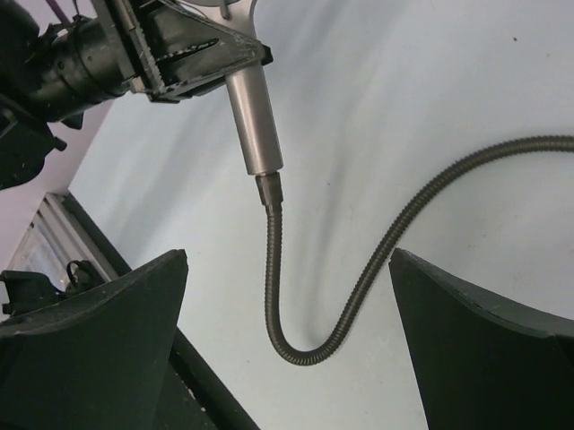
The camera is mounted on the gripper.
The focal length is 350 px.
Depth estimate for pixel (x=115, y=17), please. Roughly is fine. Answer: 25 centimetres
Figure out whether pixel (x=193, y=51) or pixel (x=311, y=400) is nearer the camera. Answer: Pixel (x=193, y=51)
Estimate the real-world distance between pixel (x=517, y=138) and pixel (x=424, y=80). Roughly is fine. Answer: 11 centimetres
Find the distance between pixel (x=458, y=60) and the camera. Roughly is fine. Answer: 35 centimetres
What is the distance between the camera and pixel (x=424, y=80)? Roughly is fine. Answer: 36 centimetres
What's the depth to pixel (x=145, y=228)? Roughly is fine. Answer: 53 centimetres
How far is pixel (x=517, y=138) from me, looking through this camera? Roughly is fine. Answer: 31 centimetres
